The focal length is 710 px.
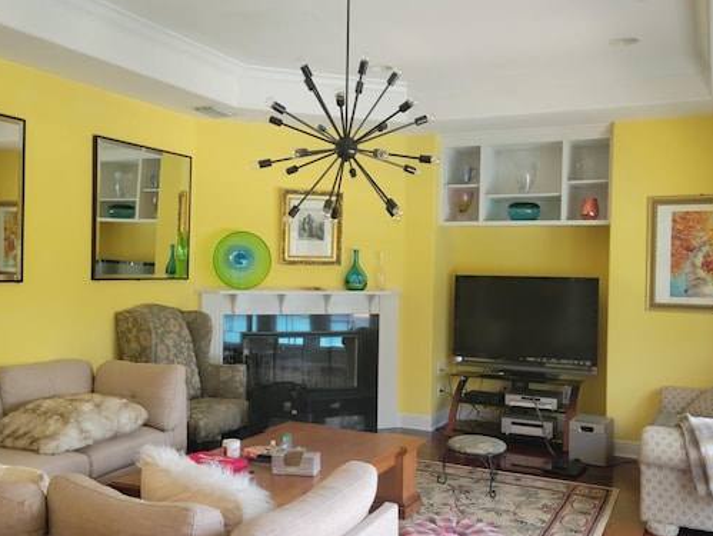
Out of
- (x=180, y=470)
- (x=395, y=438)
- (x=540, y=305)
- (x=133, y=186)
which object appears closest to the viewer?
(x=180, y=470)

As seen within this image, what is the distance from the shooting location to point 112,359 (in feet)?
16.5

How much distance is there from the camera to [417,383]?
21.1ft

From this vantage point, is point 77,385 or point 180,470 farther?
point 77,385

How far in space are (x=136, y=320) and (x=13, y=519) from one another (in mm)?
3018

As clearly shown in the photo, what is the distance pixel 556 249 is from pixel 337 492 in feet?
15.6

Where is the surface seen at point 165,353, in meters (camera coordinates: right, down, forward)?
(-1.36, 0.61, 5.00)

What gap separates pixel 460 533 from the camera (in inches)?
117

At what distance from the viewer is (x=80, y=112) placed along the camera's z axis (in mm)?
4770

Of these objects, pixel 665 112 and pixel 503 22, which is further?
pixel 665 112

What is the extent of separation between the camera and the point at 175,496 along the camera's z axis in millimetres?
2128

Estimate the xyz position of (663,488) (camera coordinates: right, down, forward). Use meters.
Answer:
(1.73, 1.24, 3.96)

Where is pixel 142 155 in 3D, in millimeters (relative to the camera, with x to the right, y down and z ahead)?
(-1589, -836, 5269)

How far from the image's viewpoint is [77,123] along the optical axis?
4756 millimetres

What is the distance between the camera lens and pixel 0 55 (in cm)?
415

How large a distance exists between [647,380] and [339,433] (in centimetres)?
267

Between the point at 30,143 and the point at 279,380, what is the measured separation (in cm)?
276

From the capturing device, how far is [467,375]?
6.26 meters

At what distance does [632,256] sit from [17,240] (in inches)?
174

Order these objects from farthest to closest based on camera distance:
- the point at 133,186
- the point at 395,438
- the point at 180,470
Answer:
the point at 133,186
the point at 395,438
the point at 180,470

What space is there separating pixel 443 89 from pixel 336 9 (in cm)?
184

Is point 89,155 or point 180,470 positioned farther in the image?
point 89,155

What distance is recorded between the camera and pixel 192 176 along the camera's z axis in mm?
5817
